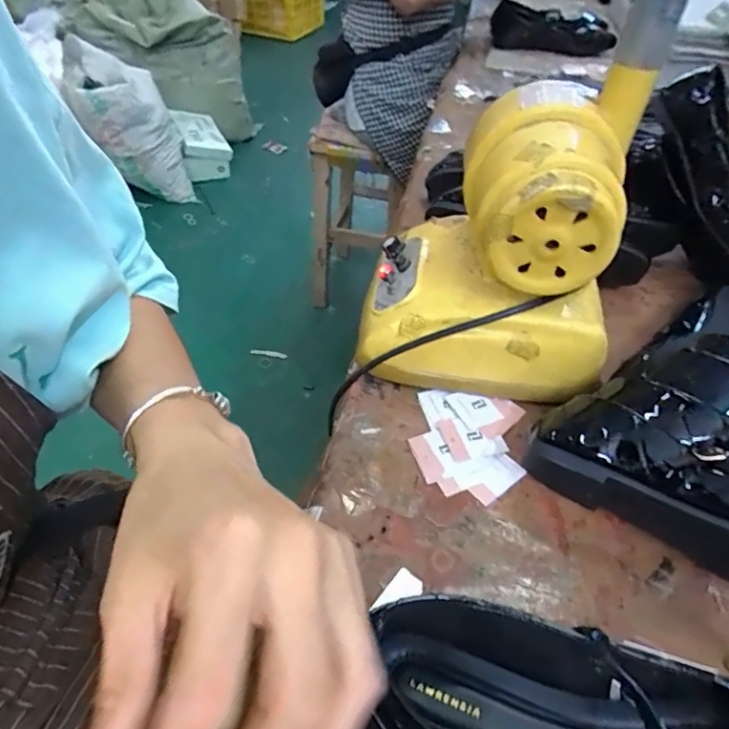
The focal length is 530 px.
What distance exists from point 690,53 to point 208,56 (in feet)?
6.299

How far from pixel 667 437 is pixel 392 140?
99.5 cm

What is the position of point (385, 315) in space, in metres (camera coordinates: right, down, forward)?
(0.018, -0.043, 0.465)

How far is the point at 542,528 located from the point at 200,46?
2.421m

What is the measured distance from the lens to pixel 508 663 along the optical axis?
280 millimetres

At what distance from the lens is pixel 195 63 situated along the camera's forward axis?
2.183 m

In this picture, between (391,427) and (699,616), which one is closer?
(699,616)

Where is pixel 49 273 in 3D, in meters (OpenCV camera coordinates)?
(-0.142, -0.041, 0.241)

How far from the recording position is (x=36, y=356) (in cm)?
24.9

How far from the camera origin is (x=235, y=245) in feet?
6.362

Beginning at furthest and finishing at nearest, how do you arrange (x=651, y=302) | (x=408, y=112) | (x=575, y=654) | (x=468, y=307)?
1. (x=408, y=112)
2. (x=651, y=302)
3. (x=468, y=307)
4. (x=575, y=654)

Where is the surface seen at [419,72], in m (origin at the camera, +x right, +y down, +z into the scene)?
(0.116, -0.612, 1.126)

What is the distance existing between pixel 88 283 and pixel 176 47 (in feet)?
7.738

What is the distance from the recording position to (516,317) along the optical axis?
1.385ft

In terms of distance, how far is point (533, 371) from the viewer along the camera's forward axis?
443mm

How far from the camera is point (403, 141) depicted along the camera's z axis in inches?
45.64

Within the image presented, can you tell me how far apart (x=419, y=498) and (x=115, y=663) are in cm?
26.9

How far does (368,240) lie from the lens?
1460mm

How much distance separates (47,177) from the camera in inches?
9.08

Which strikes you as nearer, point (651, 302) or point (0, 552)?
point (0, 552)

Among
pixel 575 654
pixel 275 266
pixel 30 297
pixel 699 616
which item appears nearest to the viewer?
pixel 30 297

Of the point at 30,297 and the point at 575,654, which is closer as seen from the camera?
the point at 30,297

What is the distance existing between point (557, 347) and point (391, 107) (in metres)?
0.892
